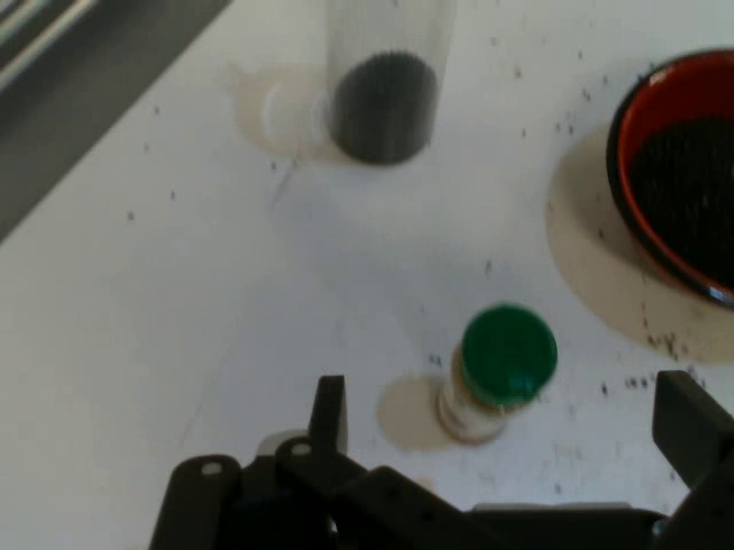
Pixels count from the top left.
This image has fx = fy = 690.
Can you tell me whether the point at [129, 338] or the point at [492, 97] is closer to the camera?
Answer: The point at [129, 338].
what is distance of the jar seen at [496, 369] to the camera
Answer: Around 0.26 m.
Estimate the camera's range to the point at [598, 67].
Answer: Around 0.45 m.
